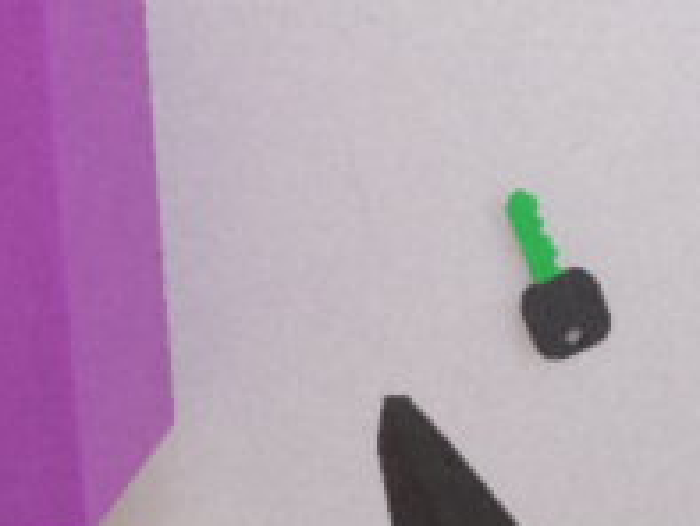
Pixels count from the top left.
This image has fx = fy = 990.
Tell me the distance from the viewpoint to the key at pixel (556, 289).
roughly 22.6cm

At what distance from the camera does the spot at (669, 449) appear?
roughly 23.5cm

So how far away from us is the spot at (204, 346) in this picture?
roughly 23.6cm

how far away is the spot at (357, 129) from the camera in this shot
roughly 22.7cm

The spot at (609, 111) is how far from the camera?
roughly 22.3cm

